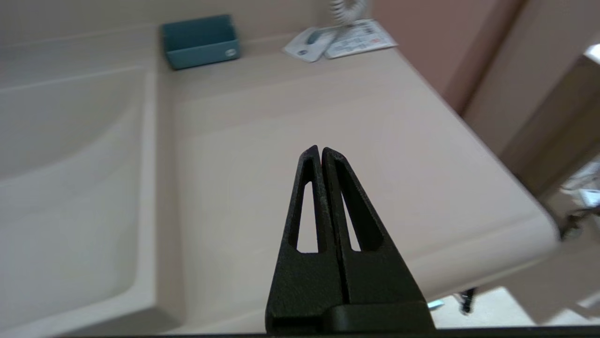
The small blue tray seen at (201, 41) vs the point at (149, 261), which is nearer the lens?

Closer: the point at (149, 261)

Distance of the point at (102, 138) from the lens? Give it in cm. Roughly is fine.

Around 44 cm.

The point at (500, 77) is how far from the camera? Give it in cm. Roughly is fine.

It's 77 cm away.

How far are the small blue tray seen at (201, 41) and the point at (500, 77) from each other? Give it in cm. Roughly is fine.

About 73 cm.

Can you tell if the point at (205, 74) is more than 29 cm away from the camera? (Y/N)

Y

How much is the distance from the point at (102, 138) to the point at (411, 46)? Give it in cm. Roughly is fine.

Roughly 63 cm in a straight line.

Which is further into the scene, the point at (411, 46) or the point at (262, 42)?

The point at (411, 46), it's more distant.

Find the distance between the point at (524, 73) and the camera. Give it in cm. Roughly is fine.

Roughly 70 cm.

